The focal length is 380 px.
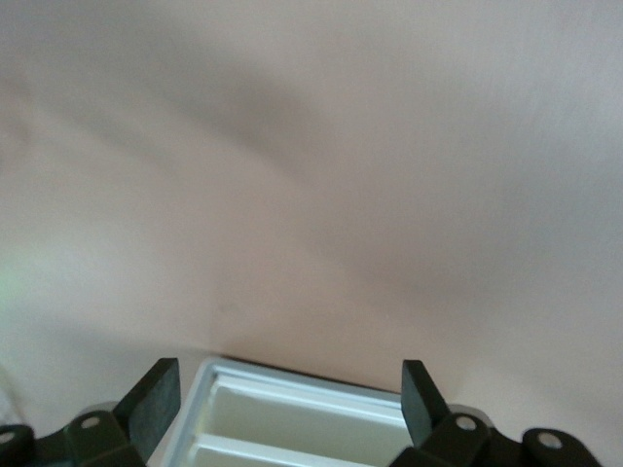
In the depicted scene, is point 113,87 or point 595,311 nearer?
point 113,87

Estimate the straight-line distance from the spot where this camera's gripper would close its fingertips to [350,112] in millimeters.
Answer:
176

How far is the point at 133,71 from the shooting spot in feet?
0.838

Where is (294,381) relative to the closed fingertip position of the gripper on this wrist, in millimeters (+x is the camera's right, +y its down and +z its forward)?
(-12, 100, 258)

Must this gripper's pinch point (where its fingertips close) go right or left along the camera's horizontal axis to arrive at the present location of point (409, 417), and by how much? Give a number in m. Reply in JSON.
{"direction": "right", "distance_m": 0.045}

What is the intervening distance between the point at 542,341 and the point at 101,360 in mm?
493

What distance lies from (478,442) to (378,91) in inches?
8.23

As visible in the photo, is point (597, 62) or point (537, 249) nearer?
point (597, 62)

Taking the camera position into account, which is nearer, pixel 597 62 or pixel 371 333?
pixel 597 62

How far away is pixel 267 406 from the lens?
410 millimetres

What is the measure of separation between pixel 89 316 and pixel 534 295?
45.1 cm

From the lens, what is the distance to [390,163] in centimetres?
27.2

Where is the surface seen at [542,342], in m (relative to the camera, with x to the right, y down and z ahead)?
(0.217, 0.100, 0.355)

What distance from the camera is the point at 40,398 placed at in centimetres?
53.6

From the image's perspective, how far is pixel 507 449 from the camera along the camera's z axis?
0.101 meters

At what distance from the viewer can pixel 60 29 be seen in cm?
24.6

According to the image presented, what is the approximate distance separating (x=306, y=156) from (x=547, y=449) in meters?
0.224

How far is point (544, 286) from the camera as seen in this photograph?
1.041 feet

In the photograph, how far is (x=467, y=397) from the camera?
420 millimetres

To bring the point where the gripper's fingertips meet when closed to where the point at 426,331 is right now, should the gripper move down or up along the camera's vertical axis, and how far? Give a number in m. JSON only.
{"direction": "down", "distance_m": 0.029}

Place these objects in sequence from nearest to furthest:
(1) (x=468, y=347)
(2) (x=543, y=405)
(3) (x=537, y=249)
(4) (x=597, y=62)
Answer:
1. (4) (x=597, y=62)
2. (3) (x=537, y=249)
3. (1) (x=468, y=347)
4. (2) (x=543, y=405)

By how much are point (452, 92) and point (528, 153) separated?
0.069m

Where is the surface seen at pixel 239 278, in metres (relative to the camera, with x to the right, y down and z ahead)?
(-0.070, 0.039, 0.355)

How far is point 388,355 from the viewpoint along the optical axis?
0.393m

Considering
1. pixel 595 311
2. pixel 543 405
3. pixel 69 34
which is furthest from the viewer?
pixel 543 405

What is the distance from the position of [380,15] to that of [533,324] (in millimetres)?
293

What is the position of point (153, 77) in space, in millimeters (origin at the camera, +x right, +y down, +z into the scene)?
(-110, -110, 256)
